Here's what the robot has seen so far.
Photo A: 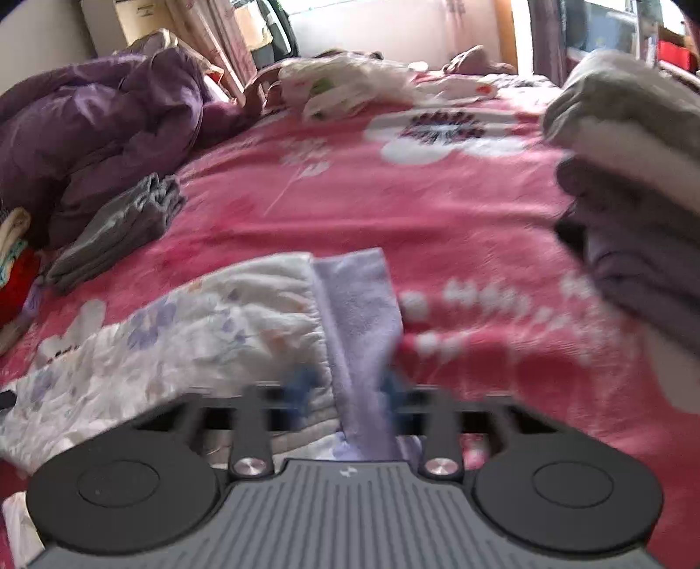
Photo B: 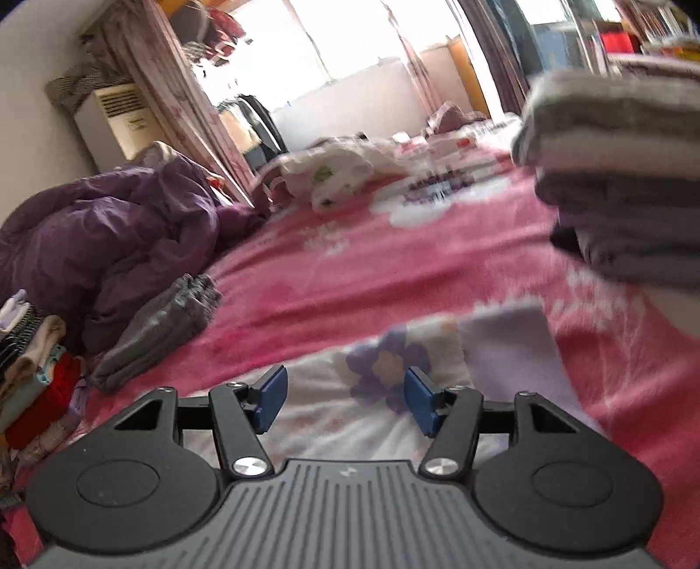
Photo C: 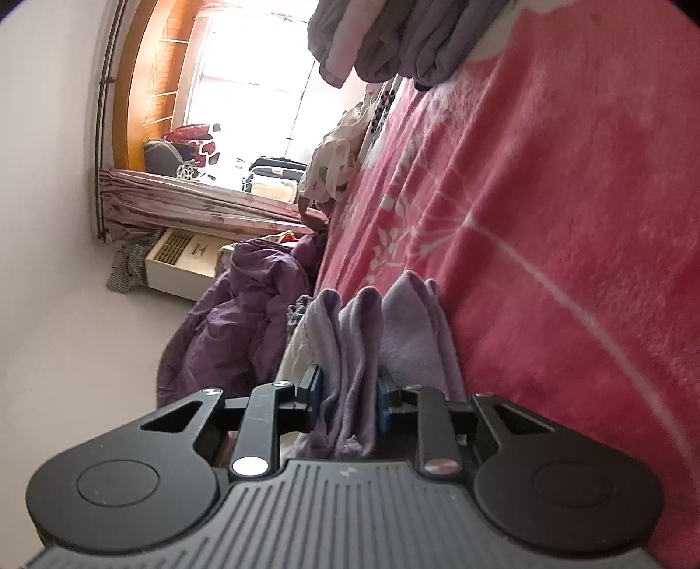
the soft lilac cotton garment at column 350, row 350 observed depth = 13.0 cm.
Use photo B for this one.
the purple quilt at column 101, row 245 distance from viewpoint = 54.4 cm.
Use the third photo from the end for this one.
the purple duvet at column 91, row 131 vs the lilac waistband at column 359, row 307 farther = The purple duvet.
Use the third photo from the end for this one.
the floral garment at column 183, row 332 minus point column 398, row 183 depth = -10.7 cm.
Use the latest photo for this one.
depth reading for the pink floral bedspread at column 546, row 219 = 9.9 cm.
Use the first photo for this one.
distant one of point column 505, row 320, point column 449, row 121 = Point column 449, row 121.
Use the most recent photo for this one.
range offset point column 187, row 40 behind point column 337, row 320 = 213.1 cm.
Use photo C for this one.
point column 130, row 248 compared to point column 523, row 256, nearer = Point column 523, row 256.
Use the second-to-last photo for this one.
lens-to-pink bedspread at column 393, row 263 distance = 32.7 cm.
